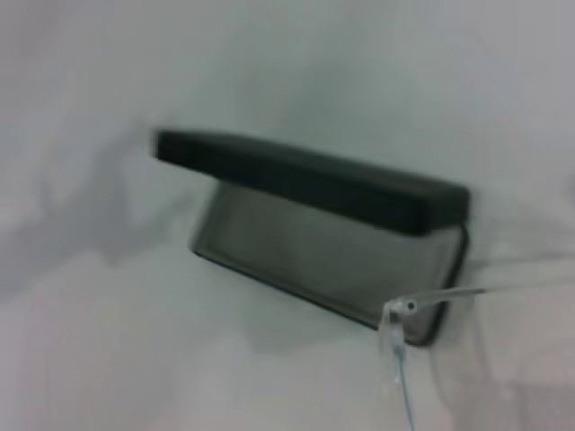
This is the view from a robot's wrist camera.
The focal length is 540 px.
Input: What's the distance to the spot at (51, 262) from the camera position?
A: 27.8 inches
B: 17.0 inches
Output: B: 17.0 inches
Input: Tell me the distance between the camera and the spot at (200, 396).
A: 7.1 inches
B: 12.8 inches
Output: B: 12.8 inches
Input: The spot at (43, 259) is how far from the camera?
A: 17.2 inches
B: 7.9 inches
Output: A: 17.2 inches
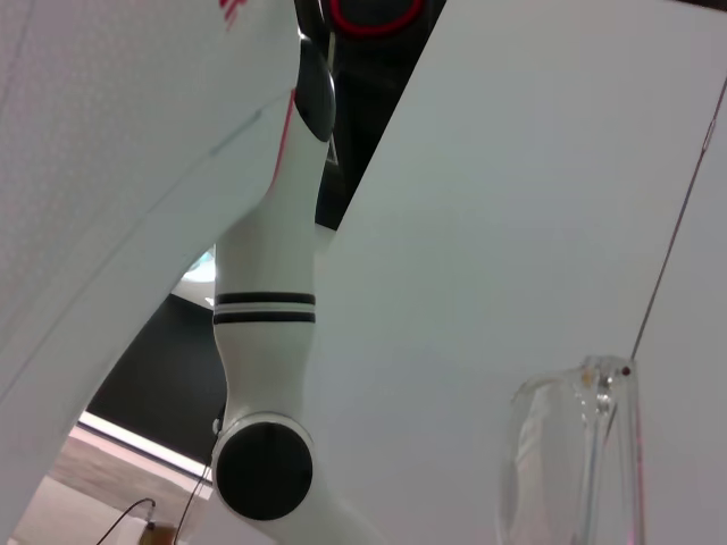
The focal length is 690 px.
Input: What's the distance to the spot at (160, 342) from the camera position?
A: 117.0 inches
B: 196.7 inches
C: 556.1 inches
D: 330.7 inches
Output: B: 196.7 inches
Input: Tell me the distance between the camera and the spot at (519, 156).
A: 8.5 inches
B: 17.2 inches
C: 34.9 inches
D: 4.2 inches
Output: C: 34.9 inches
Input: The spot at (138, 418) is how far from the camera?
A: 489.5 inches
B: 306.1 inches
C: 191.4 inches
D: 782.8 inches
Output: C: 191.4 inches
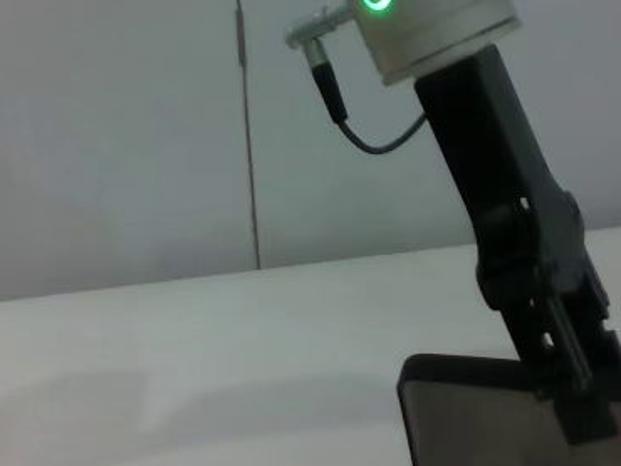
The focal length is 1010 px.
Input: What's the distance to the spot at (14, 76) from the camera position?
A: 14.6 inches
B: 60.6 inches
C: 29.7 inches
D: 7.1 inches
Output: C: 29.7 inches
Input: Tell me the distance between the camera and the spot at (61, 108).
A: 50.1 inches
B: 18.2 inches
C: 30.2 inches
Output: C: 30.2 inches
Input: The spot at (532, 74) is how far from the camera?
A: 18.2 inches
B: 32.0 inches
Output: B: 32.0 inches
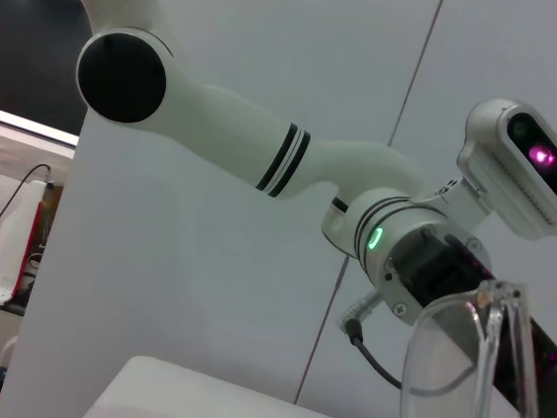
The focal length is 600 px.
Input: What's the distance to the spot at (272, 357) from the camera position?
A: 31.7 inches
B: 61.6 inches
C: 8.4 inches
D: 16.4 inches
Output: A: 31.7 inches
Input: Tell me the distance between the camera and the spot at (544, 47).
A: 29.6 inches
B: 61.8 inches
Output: A: 29.6 inches
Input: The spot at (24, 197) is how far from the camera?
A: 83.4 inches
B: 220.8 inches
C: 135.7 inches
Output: A: 83.4 inches
